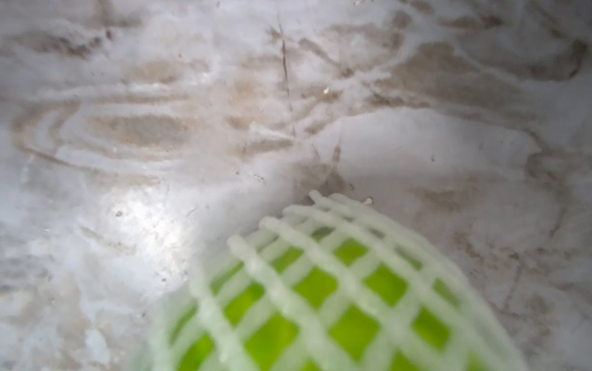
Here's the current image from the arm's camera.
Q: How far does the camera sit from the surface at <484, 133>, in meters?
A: 0.092 meters
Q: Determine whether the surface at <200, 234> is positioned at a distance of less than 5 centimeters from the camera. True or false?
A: false
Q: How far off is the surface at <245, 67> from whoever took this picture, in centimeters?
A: 8.7 centimeters
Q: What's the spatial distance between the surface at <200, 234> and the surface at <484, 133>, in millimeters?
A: 99 millimeters
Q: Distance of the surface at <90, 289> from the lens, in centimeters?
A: 9.7 centimeters
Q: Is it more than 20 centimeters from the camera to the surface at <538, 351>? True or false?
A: false
